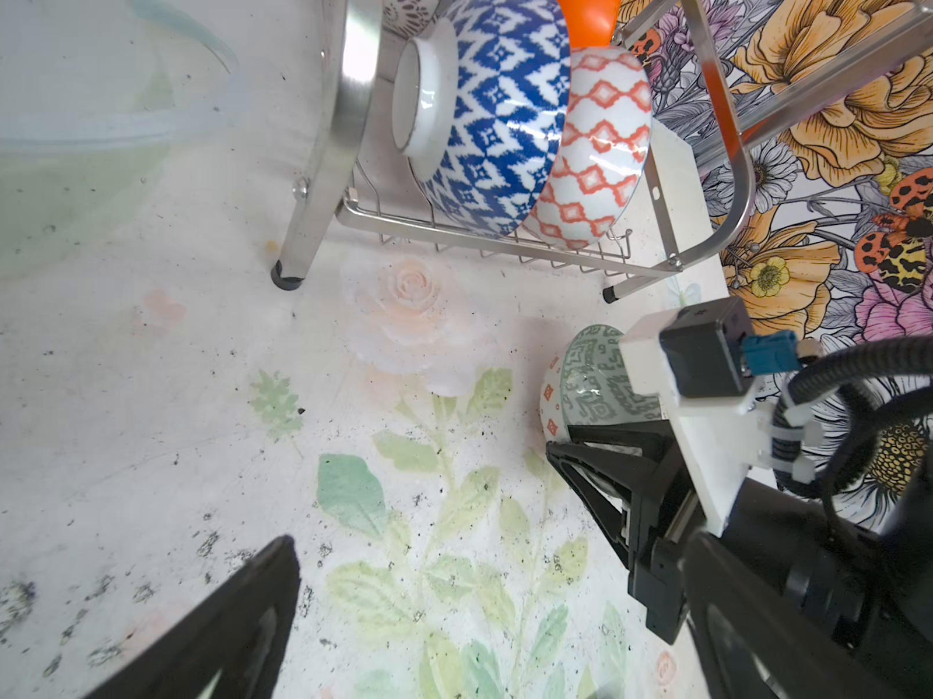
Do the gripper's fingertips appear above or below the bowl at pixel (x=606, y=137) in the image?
In the image, the gripper's fingertips are below the bowl at pixel (x=606, y=137).

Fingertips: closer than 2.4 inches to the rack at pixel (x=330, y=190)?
no

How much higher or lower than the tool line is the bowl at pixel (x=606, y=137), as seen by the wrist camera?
Looks like 3.3 inches up.

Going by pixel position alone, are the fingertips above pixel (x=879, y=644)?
Yes.

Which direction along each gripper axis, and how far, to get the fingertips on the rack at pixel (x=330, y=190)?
Move the gripper 2.4 inches left, 2.6 inches up and 3.9 inches forward.

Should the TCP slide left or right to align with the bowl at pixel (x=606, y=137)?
Right, no doubt.

